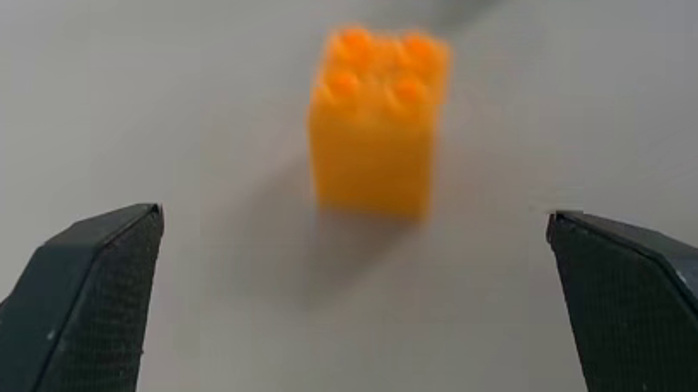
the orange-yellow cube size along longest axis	1.9 inches
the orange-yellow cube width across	1.2 inches
